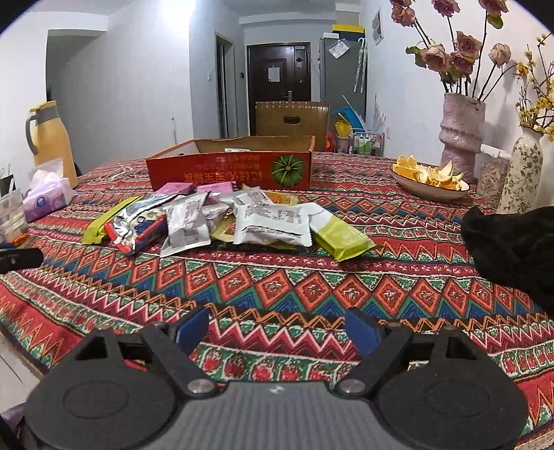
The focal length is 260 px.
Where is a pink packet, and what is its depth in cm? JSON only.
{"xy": [170, 188], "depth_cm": 42.2}
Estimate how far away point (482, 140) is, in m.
0.462
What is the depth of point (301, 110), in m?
1.204
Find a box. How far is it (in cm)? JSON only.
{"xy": [276, 161], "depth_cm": 41.4}
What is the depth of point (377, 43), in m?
1.646
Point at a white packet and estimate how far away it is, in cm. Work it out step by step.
Pixel: (260, 224)
Edges: (236, 223), (308, 226)
Span in the image = √((308 - 236)² + (226 - 223)²) = 72 px
Physical span ≈ 8.0 cm
Depth = focal length × physical span / span in the image = 260 × 8.0 / 72 = 28.9 cm
